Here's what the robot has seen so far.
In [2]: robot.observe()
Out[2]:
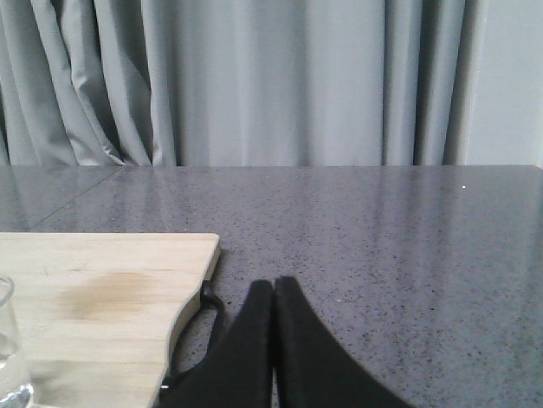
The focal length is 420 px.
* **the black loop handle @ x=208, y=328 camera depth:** 0.290 m
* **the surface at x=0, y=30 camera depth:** 0.646 m
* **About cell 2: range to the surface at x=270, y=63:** 0.652 m
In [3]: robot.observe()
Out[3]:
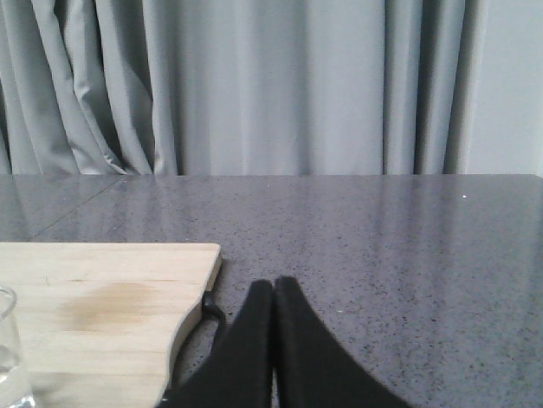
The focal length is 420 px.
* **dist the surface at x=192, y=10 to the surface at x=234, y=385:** 0.688 m
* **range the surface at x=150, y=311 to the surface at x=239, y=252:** 0.141 m
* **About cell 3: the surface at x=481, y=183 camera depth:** 0.636 m
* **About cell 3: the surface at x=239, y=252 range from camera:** 0.422 m
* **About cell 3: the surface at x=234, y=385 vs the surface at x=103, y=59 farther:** The surface at x=103, y=59
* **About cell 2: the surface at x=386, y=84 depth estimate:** 0.659 m
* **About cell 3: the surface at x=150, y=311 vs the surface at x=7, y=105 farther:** The surface at x=7, y=105
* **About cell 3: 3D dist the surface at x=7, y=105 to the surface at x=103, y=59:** 0.184 m
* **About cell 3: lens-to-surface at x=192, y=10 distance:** 0.660 m
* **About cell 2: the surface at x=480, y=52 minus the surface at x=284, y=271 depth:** 0.264 m
